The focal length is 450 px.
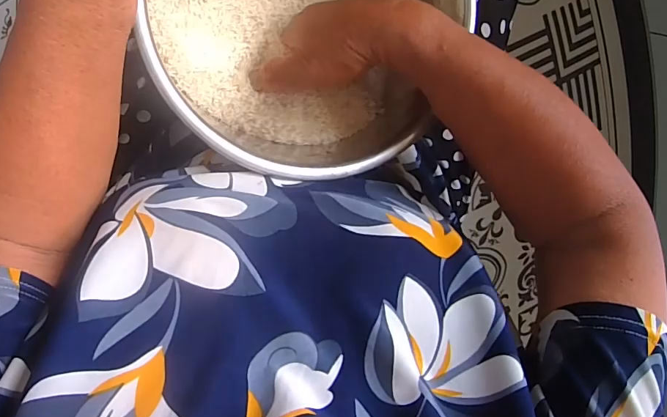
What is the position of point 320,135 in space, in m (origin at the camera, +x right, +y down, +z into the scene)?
(-0.009, -0.053, 0.334)

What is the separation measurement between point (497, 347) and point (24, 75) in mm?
275

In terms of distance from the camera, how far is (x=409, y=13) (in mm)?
255

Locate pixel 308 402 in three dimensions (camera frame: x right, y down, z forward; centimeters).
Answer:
(-0.6, 8.9, 19.6)

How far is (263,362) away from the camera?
0.690 feet

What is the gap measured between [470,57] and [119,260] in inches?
8.79

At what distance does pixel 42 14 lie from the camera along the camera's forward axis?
0.527ft

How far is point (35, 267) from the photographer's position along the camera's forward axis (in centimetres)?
21.1

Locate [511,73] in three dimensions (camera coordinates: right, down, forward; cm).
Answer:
(11.0, -7.2, 24.7)

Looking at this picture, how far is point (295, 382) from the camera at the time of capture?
0.670ft

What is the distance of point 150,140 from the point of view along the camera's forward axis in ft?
1.182

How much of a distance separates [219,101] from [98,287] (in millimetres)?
183

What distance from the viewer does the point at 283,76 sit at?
30.6cm

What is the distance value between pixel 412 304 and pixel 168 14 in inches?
9.90

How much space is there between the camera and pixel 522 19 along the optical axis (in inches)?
30.44

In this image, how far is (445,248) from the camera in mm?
264
